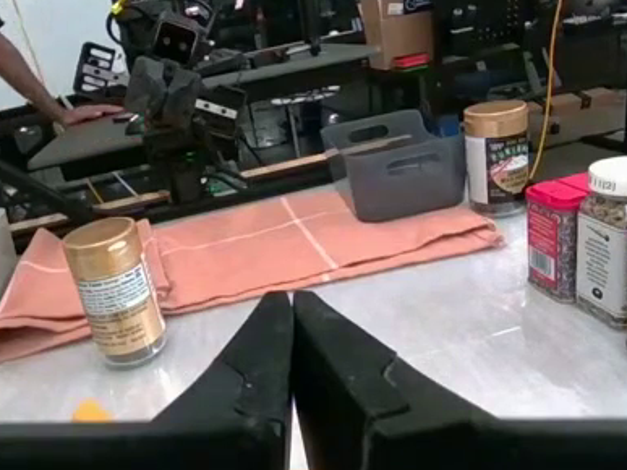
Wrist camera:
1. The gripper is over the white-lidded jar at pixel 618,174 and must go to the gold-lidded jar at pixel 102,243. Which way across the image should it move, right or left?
Left.
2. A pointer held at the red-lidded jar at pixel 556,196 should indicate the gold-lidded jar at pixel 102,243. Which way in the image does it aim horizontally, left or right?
Left.
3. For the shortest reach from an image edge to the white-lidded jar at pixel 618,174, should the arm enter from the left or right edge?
Right.
